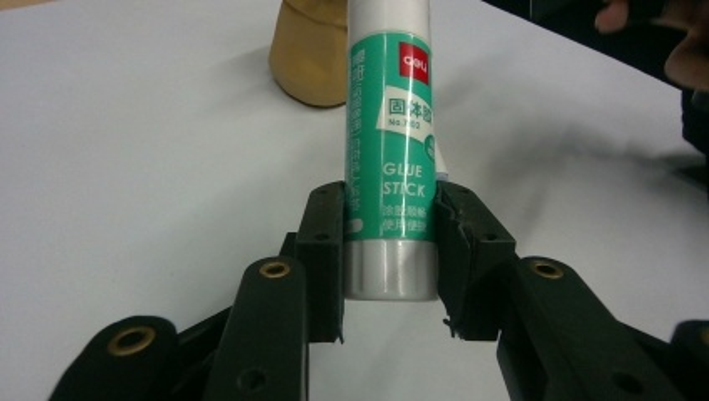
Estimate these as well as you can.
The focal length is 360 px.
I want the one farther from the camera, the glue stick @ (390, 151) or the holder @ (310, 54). It's the holder.
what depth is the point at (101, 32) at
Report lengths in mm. Looks like 270 millimetres.
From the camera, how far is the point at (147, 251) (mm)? Maybe 164 millimetres.
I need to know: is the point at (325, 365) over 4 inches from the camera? Yes
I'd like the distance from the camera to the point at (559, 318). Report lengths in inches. Its depth is about 2.0 inches.
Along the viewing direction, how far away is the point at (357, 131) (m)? It's roughly 0.087 metres from the lens.
